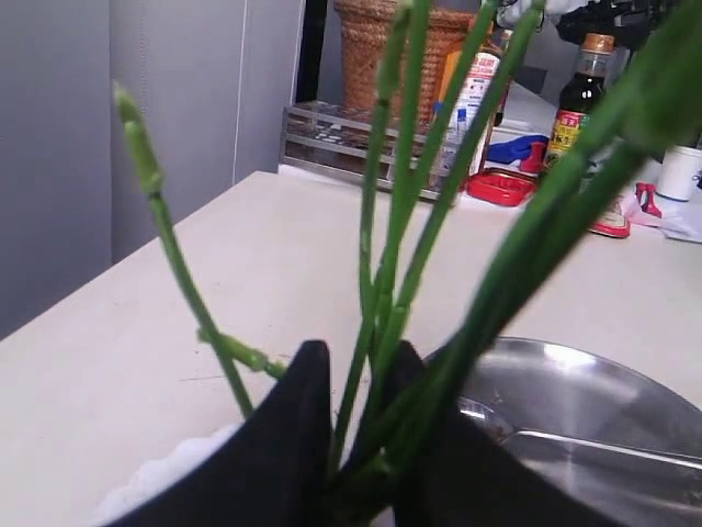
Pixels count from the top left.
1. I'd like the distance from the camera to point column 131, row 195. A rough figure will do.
105 centimeters.
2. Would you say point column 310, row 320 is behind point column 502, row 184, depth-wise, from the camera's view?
No.
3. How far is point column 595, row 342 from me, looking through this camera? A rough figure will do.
42 centimeters.
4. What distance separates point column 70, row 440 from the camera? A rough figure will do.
27 centimeters.
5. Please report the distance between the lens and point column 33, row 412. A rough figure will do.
29 centimeters.
